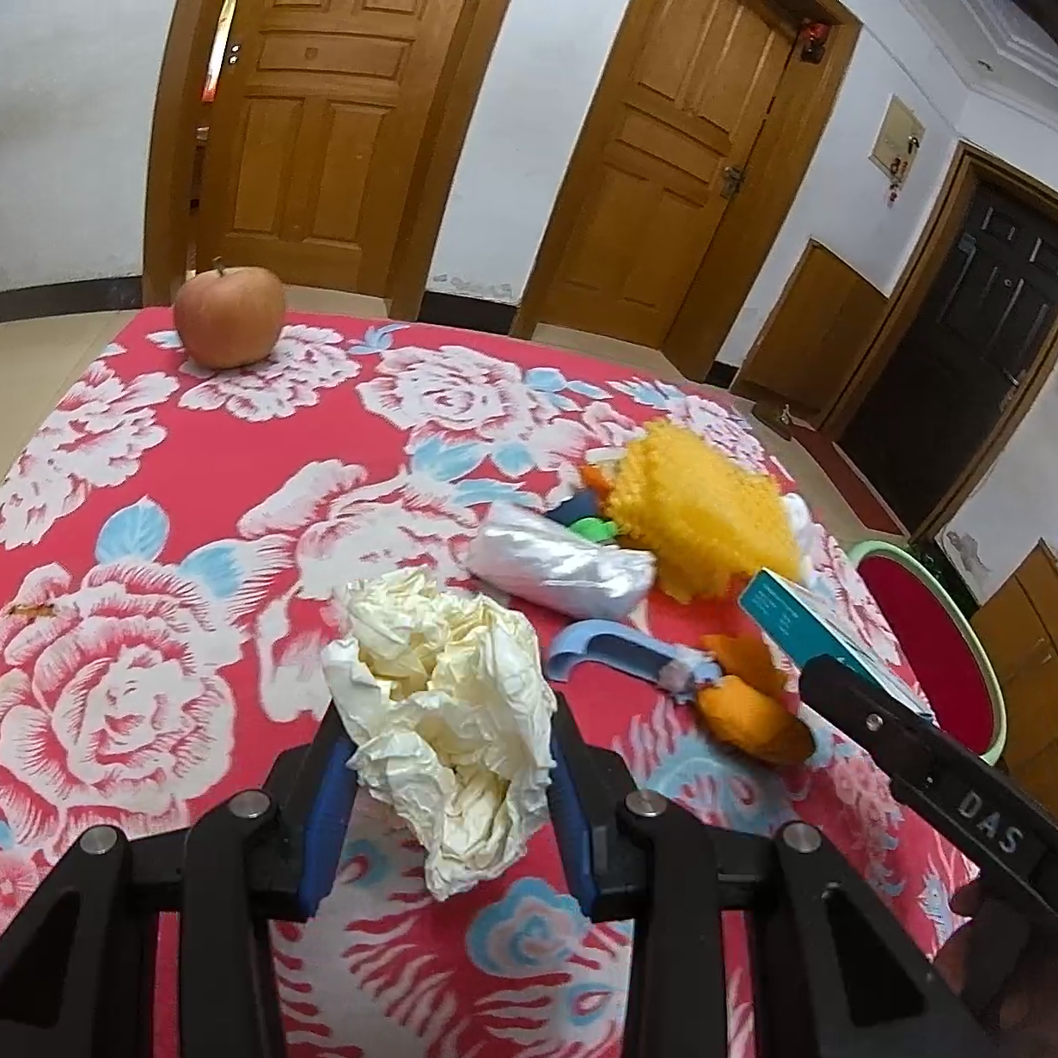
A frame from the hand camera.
Suppose a calibration error shifted a marker from the yellow bumpy sponge to the brown round fruit at <229, 312>. In which direction is the shift, right or left? -> left
To find the red rose-patterned cloth at <128, 626> in a copy of this photo rotated 180 degrees, should you look on the left or right? -> right
If objects were handed over in order from the top of the image to the bottom, which of the yellow bumpy sponge or the brown round fruit at <229, 312> would be handed over last? -> the yellow bumpy sponge
If the red rose-patterned cloth at <128, 626> swapped spots with whatever lies at the centre of the frame, would the red rose-patterned cloth at <128, 626> head left or right? -> right
